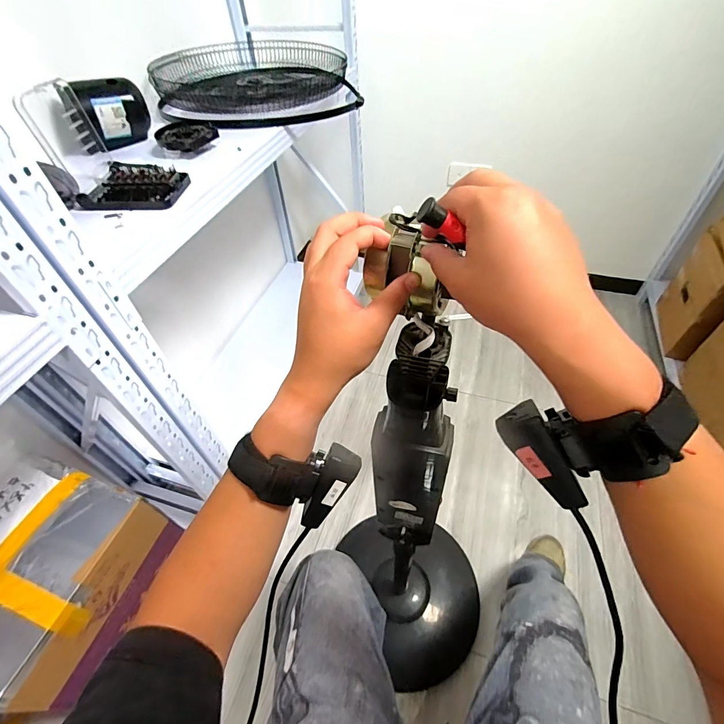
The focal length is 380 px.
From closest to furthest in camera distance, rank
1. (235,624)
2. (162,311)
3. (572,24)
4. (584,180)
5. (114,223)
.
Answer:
(235,624) < (114,223) < (162,311) < (572,24) < (584,180)

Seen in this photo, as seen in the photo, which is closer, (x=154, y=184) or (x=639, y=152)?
(x=154, y=184)

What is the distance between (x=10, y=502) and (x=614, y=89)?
7.280ft

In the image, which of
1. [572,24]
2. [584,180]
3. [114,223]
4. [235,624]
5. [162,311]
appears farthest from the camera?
[584,180]

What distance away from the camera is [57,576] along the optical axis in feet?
2.217

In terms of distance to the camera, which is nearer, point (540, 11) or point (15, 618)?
point (15, 618)

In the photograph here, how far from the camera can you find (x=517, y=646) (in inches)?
21.54

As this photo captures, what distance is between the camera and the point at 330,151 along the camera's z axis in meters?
1.599

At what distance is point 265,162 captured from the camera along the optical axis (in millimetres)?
871

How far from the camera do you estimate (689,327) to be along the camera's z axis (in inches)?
49.27

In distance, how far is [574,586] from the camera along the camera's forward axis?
1.012 meters

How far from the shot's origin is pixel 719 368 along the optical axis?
1.103 metres

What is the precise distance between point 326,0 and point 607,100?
1.164 m

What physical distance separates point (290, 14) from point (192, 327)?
1.278 meters

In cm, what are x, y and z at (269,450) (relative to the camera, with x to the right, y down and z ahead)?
(-7.0, 6.7, 28.8)

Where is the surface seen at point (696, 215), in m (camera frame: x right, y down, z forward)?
(1.267, -0.557, 1.444)

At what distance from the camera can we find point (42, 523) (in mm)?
729

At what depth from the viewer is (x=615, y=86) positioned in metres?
1.436

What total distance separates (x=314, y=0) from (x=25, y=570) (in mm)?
2001

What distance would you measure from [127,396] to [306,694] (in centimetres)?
50.4

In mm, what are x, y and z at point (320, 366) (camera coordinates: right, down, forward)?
(-31, 4, 283)

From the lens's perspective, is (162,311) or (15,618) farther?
(162,311)

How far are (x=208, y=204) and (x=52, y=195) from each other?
274mm
